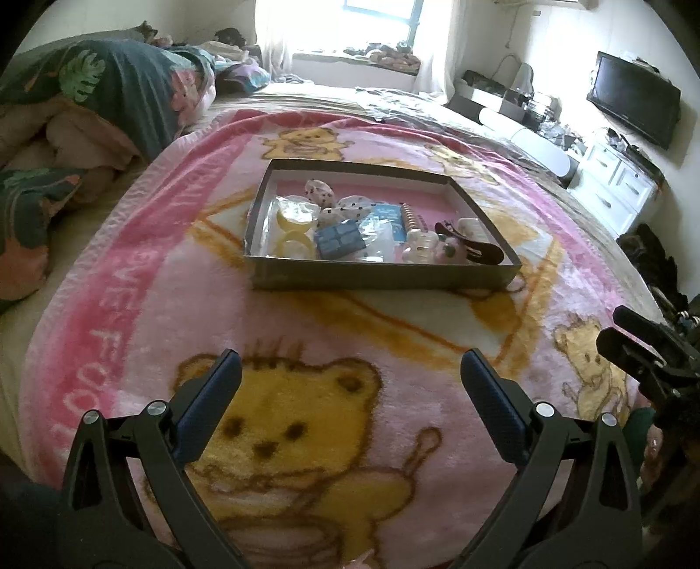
<question>whats closer to the camera point <207, 364> or point <401, 278></question>
<answer>point <207, 364></answer>
<question>How far is point <218, 135> from where the picture was taken in inches? Round it.</question>
<answer>19</answer>
<question>Does point <567, 385> or point <243, 198> sit farther from the camera?</question>
<answer>point <243, 198></answer>
